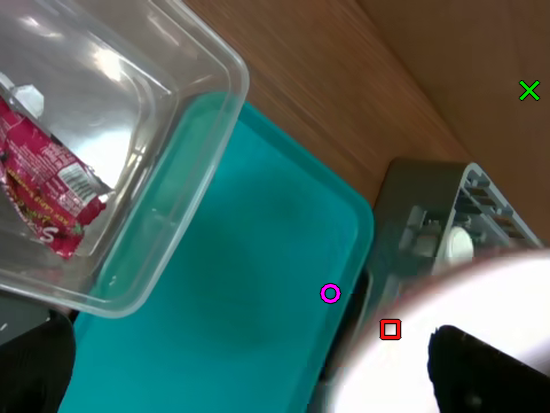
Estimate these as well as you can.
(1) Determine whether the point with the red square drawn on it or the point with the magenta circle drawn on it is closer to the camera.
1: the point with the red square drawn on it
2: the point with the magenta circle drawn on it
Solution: 1
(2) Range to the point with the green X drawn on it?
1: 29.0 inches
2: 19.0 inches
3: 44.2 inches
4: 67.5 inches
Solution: 2
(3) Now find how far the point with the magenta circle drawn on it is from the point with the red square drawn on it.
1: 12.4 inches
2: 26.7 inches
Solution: 1
